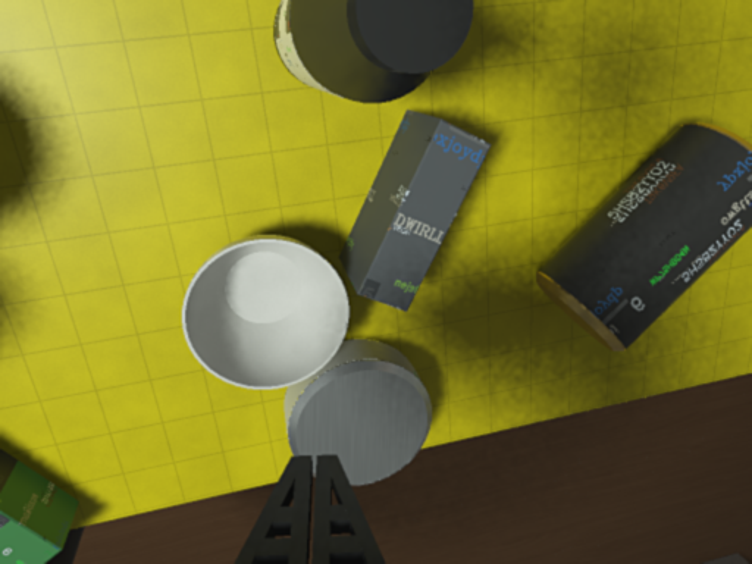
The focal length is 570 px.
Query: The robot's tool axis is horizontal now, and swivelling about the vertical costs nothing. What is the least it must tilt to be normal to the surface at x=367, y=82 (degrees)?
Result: 22
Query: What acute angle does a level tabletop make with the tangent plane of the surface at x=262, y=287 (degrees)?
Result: 0
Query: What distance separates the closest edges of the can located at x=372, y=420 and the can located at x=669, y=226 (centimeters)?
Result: 8.9
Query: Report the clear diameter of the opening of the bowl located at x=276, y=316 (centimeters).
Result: 7.8
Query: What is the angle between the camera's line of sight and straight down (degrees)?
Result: 25
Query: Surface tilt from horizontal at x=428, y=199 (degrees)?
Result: 0
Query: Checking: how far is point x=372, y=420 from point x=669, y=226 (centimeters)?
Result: 19.0
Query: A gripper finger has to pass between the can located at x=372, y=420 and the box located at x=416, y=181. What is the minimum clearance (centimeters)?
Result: 4.1
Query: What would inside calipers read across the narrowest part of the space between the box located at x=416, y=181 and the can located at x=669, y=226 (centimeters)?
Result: 7.8
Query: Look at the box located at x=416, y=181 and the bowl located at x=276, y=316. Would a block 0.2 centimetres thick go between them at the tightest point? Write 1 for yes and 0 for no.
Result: 1
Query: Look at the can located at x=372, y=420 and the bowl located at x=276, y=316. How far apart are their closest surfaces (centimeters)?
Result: 1.1
